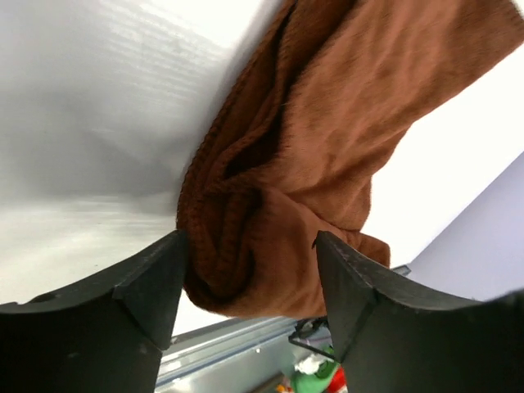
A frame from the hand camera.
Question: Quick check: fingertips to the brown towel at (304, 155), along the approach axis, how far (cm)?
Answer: The brown towel at (304, 155): 4.3 centimetres.

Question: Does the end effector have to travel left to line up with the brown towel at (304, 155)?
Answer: no

